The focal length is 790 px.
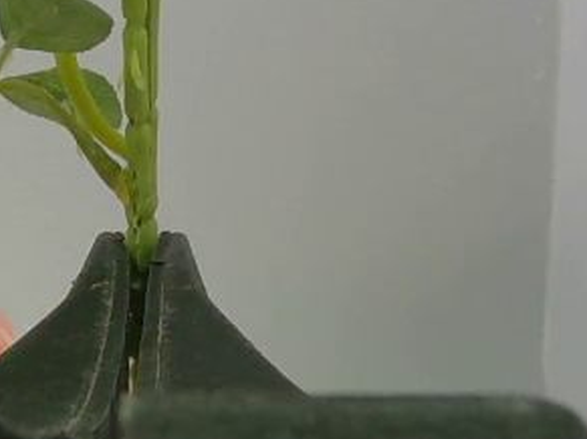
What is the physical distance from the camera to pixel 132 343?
0.10 m

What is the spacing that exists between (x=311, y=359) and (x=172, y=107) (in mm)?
243

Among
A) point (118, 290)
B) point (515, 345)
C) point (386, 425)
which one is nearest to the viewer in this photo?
point (386, 425)

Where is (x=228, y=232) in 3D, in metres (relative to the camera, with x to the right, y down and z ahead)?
(-0.047, 0.009, 0.568)

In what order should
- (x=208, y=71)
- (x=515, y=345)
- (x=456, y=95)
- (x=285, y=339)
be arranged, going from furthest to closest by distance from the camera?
(x=515, y=345)
(x=285, y=339)
(x=456, y=95)
(x=208, y=71)

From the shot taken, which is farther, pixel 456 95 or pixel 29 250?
pixel 456 95

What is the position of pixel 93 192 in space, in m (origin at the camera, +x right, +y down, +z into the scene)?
(-0.134, -0.018, 0.520)

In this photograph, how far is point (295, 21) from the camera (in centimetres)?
51.8

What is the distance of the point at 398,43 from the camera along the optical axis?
1.807ft

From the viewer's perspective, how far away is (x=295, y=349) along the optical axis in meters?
0.64

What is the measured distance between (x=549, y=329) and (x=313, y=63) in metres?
0.32

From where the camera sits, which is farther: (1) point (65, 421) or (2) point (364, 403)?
(1) point (65, 421)

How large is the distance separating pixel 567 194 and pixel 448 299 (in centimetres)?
12.3

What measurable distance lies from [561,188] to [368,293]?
166 millimetres

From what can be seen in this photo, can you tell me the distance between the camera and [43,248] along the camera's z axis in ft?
1.71

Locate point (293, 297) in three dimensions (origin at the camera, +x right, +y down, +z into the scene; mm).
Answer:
(-2, 58, 611)

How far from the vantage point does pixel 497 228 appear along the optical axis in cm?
65.0

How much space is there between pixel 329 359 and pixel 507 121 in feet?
0.75

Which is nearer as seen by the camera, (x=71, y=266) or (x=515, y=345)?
(x=71, y=266)

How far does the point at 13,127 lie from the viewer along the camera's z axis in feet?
1.58

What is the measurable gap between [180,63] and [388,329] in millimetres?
284

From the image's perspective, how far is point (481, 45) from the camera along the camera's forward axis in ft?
1.88

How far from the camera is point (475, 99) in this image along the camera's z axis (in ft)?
1.94
